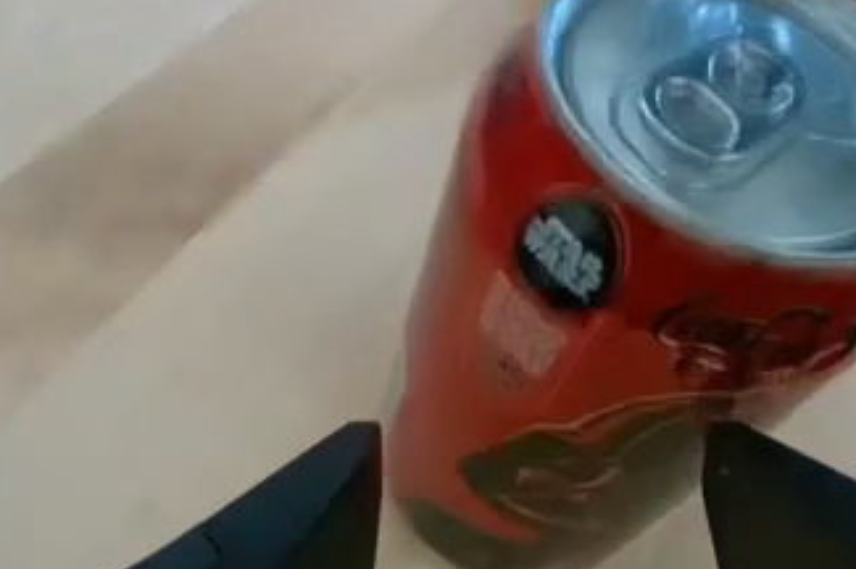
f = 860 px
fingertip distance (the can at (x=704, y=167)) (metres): 0.041
